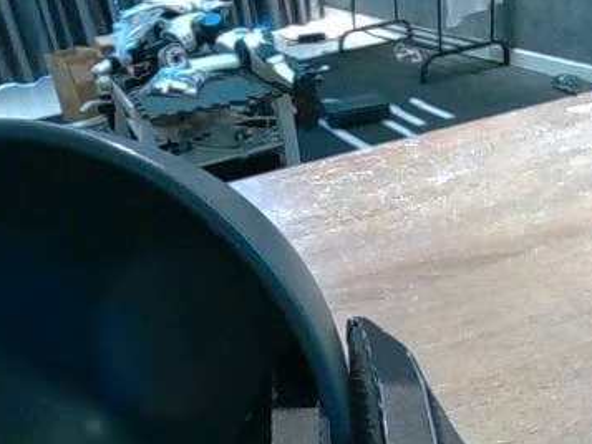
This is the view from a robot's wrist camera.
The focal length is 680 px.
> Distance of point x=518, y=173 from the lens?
It's roughly 56 centimetres from the lens.
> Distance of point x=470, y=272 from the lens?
It's roughly 43 centimetres from the lens.
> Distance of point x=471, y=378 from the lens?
It's roughly 33 centimetres from the lens.
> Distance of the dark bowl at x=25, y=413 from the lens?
It's roughly 14 centimetres from the lens.
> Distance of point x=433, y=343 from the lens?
It's roughly 36 centimetres from the lens.
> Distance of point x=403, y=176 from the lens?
It's roughly 58 centimetres from the lens.
